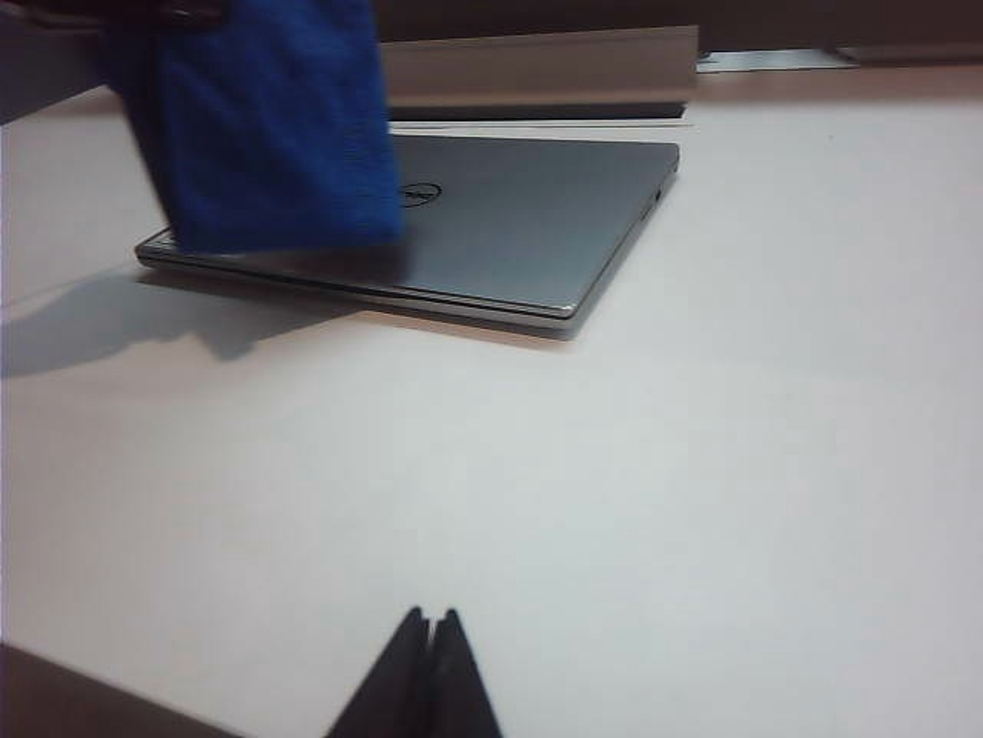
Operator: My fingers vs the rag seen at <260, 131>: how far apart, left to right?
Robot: 11.6 centimeters to the left.
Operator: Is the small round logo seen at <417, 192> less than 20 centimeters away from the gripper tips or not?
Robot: Nope.
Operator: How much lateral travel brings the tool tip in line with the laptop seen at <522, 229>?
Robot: 1.6 centimeters to the right.
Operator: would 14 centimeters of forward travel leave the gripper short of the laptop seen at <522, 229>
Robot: Yep.
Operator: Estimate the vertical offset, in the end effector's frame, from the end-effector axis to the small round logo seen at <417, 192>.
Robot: 7.3 centimeters down.
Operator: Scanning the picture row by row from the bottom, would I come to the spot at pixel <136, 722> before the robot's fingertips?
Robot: Yep.
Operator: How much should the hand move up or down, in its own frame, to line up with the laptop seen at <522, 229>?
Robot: 7.0 centimeters down.
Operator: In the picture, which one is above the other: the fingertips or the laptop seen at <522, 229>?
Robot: The laptop seen at <522, 229>.
